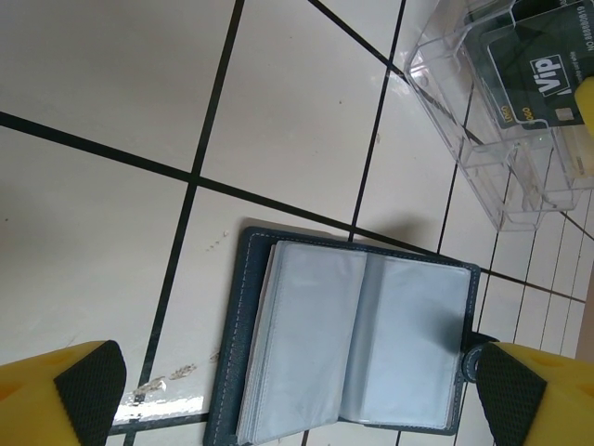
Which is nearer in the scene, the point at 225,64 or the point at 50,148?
the point at 50,148

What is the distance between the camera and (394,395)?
210 millimetres

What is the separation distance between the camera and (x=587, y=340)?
60.8 cm

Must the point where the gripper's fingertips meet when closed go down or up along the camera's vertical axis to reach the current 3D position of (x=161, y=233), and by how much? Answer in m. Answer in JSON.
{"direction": "up", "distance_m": 0.031}

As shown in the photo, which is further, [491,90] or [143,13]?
[491,90]

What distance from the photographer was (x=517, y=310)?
0.397 m

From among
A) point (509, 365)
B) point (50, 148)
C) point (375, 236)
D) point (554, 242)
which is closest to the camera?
point (509, 365)

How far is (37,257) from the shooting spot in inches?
4.60

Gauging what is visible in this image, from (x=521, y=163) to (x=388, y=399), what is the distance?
0.269m

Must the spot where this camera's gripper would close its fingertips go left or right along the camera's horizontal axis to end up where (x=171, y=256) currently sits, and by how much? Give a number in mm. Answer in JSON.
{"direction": "left", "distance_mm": 50}

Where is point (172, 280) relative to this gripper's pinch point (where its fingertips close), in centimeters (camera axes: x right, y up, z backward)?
(-5.1, 1.2, -5.3)

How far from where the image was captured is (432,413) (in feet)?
0.703

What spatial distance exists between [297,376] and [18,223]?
13.6 cm

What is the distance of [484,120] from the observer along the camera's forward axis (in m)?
0.267

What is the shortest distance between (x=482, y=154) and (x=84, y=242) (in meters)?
0.281

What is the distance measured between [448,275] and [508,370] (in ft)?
0.462

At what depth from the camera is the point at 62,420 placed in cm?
7.2

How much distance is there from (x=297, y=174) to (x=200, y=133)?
53mm

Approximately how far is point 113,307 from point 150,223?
3.3cm

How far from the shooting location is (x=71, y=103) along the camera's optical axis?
118mm

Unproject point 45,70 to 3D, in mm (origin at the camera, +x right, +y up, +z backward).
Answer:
(-77, 48, -113)

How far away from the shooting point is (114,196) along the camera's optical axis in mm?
129

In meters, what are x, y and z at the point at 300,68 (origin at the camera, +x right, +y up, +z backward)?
(0.002, 0.075, -0.175)

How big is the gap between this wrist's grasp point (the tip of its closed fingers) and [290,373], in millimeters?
96

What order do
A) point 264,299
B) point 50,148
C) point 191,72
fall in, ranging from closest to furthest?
point 50,148 → point 191,72 → point 264,299

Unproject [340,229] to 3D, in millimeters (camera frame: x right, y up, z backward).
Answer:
(25, -3, -205)

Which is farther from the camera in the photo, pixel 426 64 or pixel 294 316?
pixel 426 64
